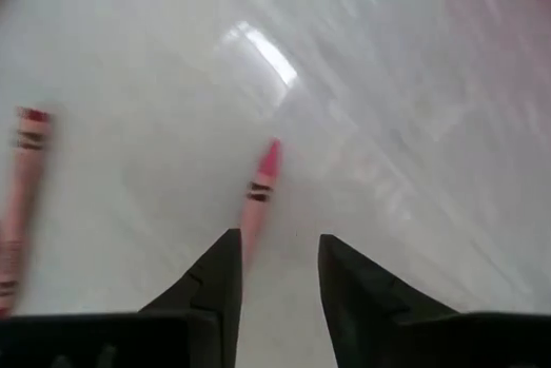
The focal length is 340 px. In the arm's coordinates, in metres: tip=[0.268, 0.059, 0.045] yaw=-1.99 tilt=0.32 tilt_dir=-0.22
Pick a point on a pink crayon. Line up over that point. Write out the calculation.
Pink crayon: pixel (258, 194)
Where the gripper would land: (281, 235)
Error right in the picture ≈ -0.008 m
Error up in the picture ≈ 0.016 m
Picture right, in the arm's axes = (cos(yaw), sin(yaw)) = (cos(-1.99), sin(-1.99)) = (-0.407, -0.913)
Picture up, in the arm's axes = (-sin(yaw), cos(yaw)) = (0.913, -0.407)
Move = error right * picture right + error up * picture up = -0.008 * (-0.407, -0.913) + 0.016 * (0.913, -0.407) = (0.018, 0.001) m
Target = tip + move = (0.268, 0.059) + (0.018, 0.001) = (0.286, 0.060) m
Distance to move = sqrt(0.018^2 + 0.001^2) = 0.018 m
Lined up before moving (within 0.02 m)? 0.018 < 0.02, so yes
